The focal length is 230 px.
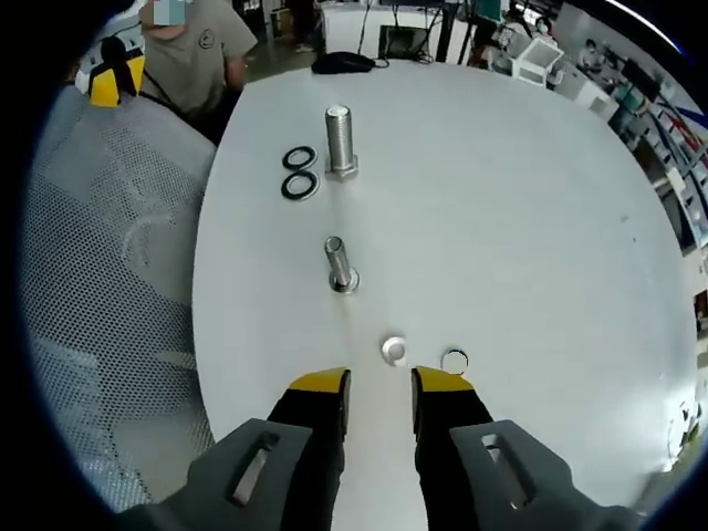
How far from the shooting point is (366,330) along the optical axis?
15.2 centimetres

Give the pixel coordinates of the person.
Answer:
[188,51]

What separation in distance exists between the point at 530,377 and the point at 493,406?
0.128ft

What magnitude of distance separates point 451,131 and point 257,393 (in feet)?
1.07

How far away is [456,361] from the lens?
5.67 inches

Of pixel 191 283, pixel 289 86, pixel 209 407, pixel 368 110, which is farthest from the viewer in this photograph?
pixel 289 86

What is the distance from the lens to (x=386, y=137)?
0.23 metres

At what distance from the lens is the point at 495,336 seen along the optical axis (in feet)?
0.49

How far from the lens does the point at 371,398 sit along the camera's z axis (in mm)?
135

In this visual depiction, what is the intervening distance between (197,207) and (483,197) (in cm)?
31.2

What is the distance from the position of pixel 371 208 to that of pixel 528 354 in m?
0.18

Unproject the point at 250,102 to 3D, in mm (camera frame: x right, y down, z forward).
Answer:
(-195, -267, 277)

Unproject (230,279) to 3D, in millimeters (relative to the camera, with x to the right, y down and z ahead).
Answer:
(-111, 11, 164)

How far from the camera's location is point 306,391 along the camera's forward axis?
0.08 metres

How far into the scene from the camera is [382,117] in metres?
0.24

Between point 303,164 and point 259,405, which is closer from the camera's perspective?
point 259,405

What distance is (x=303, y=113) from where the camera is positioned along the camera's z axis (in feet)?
0.82

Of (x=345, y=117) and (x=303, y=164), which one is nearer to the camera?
(x=345, y=117)
